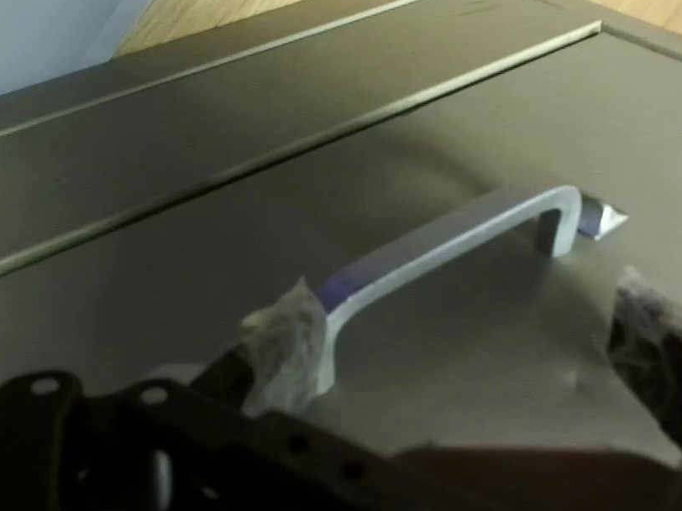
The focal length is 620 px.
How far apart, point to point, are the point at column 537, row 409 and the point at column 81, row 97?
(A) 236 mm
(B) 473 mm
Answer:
(A)
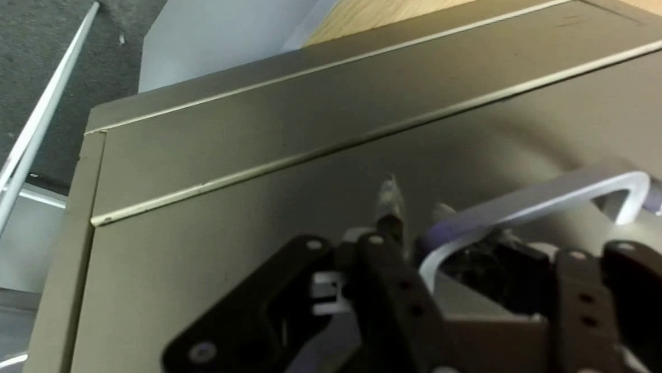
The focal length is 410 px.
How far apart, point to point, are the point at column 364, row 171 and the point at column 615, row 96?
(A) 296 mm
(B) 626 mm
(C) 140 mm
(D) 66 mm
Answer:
(C)
